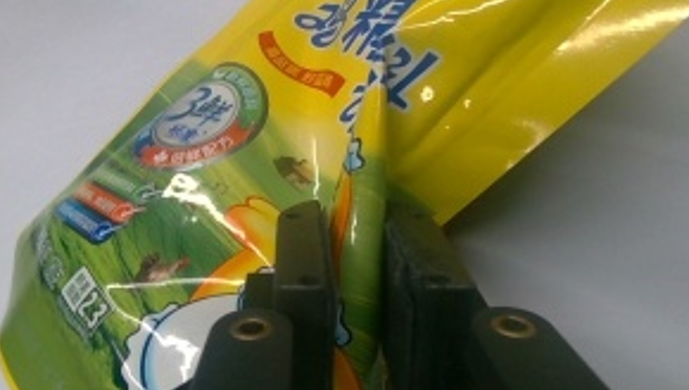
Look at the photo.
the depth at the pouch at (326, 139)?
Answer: 11.8 cm
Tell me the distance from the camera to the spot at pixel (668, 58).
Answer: 14.6 cm
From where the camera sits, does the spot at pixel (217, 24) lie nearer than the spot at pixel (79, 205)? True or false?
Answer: false
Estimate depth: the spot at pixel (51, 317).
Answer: 12.5 cm
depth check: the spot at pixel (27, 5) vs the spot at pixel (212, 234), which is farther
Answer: the spot at pixel (27, 5)
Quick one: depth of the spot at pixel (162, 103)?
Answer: 16.3 cm
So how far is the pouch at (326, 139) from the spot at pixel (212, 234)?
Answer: 3.4 cm
